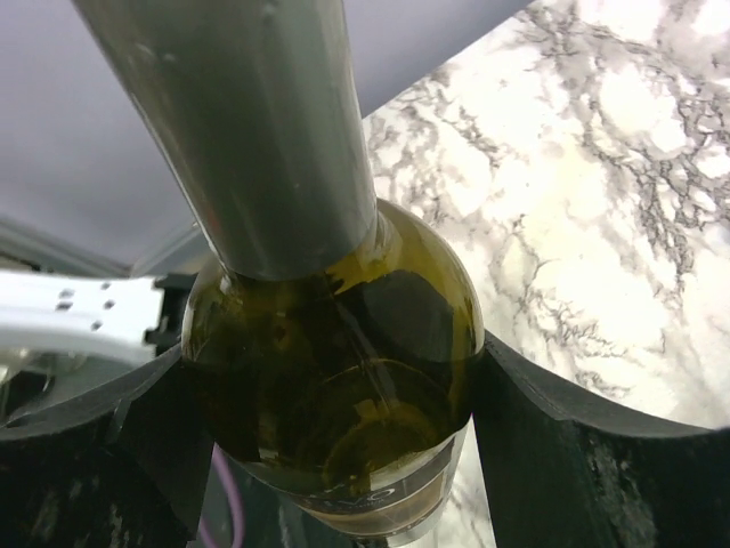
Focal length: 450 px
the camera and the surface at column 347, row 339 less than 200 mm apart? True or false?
True
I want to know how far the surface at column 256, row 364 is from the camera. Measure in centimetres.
9.1 cm
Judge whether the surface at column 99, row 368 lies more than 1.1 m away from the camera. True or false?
False
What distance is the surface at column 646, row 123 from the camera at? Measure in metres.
0.380 m
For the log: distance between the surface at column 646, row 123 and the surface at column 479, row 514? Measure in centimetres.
34.8 cm
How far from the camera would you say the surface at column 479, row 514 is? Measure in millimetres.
325 mm
